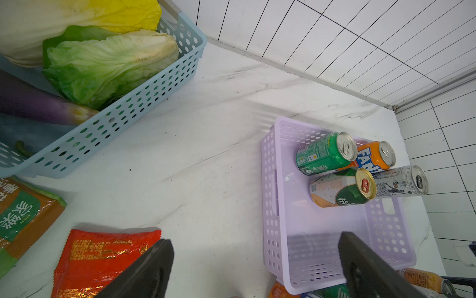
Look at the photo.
How far to the side of the end effector does the light-blue basket near (x=123, y=116) lie in mm? Roughly is fine.
Left 171 millimeters.

What is the fingertip distance to the lilac basket near (x=269, y=196) in mm? Roughly is fine.
210 millimeters.

Up or down from the gripper's aim in the wrist cam: how far to the light-blue basket near (x=123, y=116) in mm? Roughly is fine.
Up 22 millimeters.

Up or down in my own frame, to aim at the red snack packet near (x=103, y=255)?
Down.

Operator check: the red snack packet near (x=103, y=255) left or right of TCP?
Left.

how much further forward from the jaw tips to the red snack packet near (x=103, y=255)
In mm, please. Roughly is fine.
65 millimeters.

